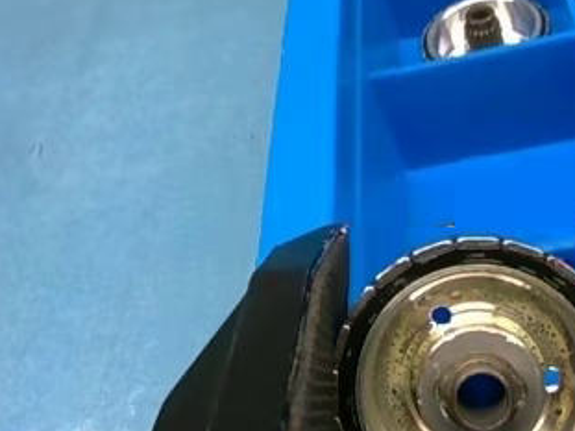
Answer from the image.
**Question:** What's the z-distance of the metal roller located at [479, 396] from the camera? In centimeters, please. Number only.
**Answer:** 9.2

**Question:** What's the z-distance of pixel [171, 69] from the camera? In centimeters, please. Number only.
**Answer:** 27.3

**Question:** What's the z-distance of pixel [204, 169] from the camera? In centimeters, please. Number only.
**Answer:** 23.3

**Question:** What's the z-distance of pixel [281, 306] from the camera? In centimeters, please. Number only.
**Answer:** 8.4

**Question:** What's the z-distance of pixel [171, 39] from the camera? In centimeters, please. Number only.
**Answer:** 28.5

